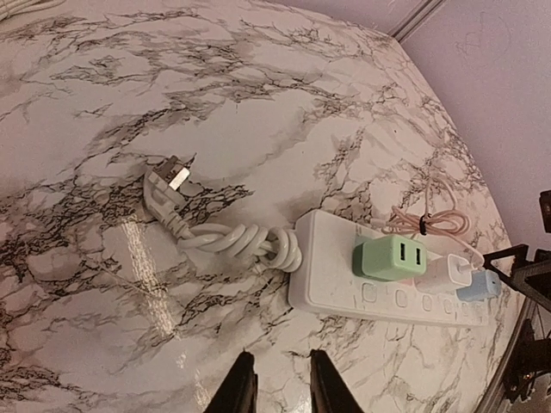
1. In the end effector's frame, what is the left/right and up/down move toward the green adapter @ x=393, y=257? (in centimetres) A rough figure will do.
8 centimetres right; 2 centimetres down
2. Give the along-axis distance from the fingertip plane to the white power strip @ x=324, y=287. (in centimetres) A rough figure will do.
10 centimetres
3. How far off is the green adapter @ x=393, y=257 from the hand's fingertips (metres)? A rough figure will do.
0.13 metres
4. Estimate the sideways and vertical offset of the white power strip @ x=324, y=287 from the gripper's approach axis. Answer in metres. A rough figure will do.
0.03 metres right; 0.05 metres down
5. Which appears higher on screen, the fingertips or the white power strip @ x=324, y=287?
the white power strip @ x=324, y=287
